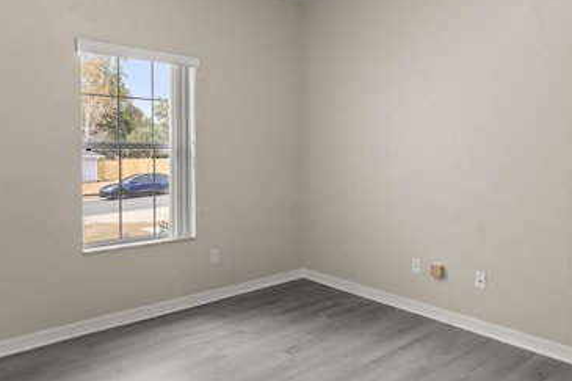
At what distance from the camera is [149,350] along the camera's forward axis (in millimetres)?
3049

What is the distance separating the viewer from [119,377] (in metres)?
2.71

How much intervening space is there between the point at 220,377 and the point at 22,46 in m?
2.49

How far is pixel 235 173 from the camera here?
13.7ft

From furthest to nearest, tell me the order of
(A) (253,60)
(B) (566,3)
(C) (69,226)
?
(A) (253,60) → (C) (69,226) → (B) (566,3)

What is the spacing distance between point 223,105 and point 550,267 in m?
2.84

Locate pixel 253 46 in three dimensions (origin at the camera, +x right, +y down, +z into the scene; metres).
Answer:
(-0.32, -1.40, 4.20)

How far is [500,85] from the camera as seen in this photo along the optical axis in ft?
10.0

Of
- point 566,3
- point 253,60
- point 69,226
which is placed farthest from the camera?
point 253,60

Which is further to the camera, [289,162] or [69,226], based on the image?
[289,162]

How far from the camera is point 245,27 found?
4122mm

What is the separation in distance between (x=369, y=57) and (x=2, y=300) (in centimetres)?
337

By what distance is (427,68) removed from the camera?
137 inches

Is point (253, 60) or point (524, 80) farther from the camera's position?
point (253, 60)

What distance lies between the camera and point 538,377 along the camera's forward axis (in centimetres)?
268

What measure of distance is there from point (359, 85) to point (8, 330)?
130 inches

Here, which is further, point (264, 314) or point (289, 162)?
point (289, 162)

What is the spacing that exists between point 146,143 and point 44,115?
0.81m

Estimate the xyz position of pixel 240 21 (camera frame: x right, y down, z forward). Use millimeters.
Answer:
(-432, -1611, 4082)

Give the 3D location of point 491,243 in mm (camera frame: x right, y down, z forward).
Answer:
(1463, 367, 3223)

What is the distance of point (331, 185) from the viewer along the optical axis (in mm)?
4412

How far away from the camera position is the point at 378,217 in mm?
3989

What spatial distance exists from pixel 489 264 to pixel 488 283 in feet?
0.45
